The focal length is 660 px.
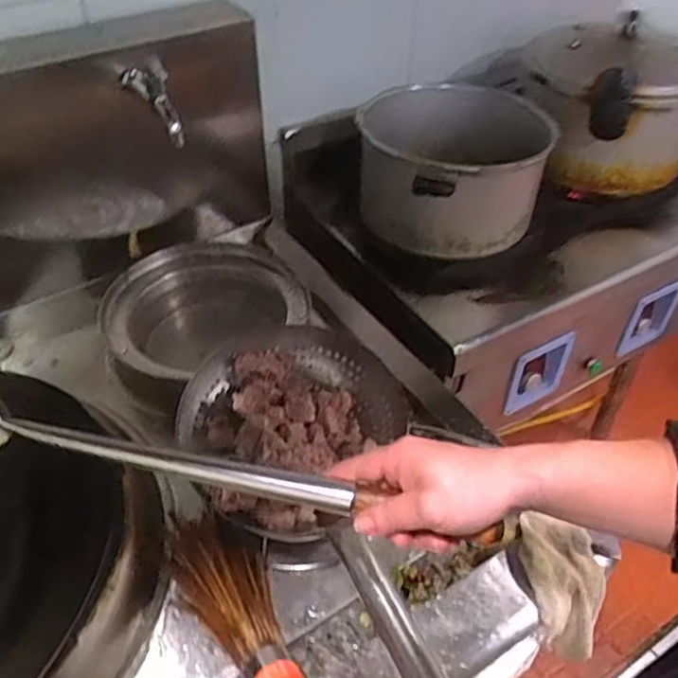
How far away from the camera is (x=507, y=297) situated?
1101 millimetres

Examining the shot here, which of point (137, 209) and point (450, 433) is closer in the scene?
point (450, 433)

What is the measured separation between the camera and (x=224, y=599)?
0.68 meters

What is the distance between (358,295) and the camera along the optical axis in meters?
1.10

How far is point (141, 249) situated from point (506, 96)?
690 millimetres

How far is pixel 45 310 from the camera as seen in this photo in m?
1.06

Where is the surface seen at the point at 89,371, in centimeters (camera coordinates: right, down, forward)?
(-38.3, 5.0, 101.3)

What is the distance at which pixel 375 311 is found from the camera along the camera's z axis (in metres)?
1.08

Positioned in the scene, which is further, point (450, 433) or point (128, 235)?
point (128, 235)

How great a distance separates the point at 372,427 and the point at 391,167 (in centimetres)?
41.5

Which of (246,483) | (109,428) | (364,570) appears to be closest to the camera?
(246,483)

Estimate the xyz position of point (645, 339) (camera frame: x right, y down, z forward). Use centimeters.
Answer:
(69.3, 0.1, 149.1)

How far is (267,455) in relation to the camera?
0.74 meters

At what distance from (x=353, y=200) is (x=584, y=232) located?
17.82 inches

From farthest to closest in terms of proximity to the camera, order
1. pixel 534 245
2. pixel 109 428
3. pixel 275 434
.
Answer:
pixel 534 245
pixel 109 428
pixel 275 434

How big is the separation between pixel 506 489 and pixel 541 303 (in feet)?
2.33

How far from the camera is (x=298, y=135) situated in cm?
128.0

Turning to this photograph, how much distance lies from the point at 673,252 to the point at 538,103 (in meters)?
0.40

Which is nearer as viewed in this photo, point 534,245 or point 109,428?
point 109,428

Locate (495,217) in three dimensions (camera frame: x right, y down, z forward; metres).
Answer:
(0.255, -0.198, 1.074)

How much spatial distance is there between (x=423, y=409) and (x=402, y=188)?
0.36 meters

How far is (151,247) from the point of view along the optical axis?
1.16 m

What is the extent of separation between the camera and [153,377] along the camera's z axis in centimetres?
92.7
